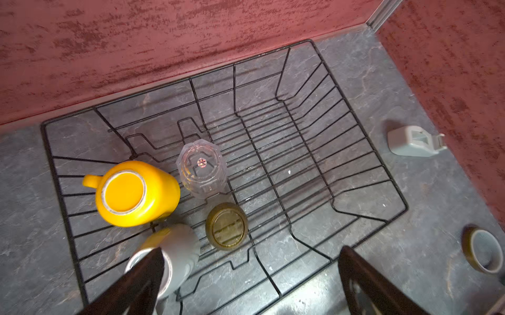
Assuming the gripper stays put, which way should the dish rack at pixel (284, 174) be moved to align with it? Answer left or right.
left
What is the camera-frame offset (left/right, up/down, forward/back) of the dish rack at pixel (284, 174) relative to the yellow mug at pixel (134, 194)? Use metres.
0.217m right, 0.006m up, 0.169m forward
